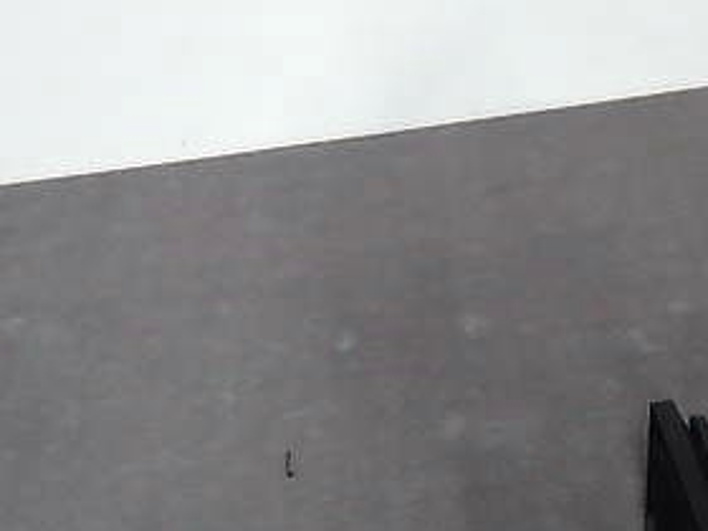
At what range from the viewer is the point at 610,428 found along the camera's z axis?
0.506 m

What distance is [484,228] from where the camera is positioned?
2.109 ft

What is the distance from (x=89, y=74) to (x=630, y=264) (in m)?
0.352

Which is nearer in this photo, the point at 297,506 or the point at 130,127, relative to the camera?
the point at 297,506

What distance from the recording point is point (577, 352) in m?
0.548

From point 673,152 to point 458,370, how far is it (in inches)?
8.68

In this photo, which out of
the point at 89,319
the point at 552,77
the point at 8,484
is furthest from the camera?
the point at 552,77

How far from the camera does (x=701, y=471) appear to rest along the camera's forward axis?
0.391 metres

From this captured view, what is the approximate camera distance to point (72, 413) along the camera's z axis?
1.855 feet

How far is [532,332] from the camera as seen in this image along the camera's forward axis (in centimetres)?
56.5

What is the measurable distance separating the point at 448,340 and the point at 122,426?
0.540 ft

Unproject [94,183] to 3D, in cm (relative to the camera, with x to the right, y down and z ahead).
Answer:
(-16.6, -5.2, 74.3)

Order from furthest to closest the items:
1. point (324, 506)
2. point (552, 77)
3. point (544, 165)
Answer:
point (552, 77) > point (544, 165) > point (324, 506)

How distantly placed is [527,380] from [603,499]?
80 millimetres

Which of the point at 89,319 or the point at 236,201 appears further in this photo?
the point at 236,201

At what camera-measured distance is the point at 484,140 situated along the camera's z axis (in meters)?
0.720

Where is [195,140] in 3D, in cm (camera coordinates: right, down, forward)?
(-10.2, -8.1, 74.9)

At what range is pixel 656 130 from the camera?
2.296 ft

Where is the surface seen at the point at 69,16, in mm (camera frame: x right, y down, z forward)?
(-170, -149, 701)

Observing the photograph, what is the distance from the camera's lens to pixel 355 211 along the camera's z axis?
676 millimetres

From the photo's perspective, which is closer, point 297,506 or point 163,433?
point 297,506

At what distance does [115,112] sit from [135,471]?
289mm

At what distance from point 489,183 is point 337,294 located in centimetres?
12.8
